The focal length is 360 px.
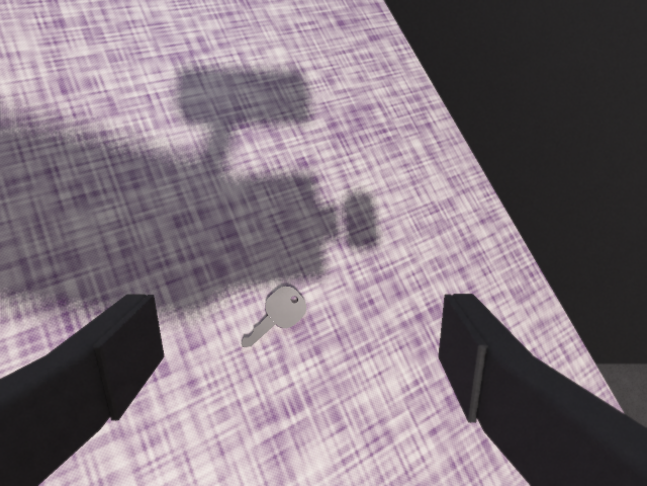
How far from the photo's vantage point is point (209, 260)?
191 millimetres

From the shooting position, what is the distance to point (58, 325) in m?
0.166

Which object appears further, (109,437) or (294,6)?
(294,6)

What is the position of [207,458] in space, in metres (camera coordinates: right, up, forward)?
(-0.052, -0.097, 0.164)

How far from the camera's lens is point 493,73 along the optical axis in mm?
480

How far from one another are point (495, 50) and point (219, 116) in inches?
16.29

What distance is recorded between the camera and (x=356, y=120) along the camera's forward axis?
24.2cm

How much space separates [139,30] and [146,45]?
1.1 centimetres

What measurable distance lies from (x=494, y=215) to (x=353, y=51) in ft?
0.499

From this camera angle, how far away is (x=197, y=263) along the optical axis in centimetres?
18.9

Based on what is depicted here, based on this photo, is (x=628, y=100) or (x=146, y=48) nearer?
(x=146, y=48)

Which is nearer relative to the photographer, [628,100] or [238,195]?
[238,195]

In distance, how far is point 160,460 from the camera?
0.160 m

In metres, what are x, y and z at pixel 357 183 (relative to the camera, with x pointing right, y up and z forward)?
(0.021, 0.037, 0.227)

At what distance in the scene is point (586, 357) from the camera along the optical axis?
9.02 inches

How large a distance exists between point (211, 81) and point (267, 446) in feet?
0.678

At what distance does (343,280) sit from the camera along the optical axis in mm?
206
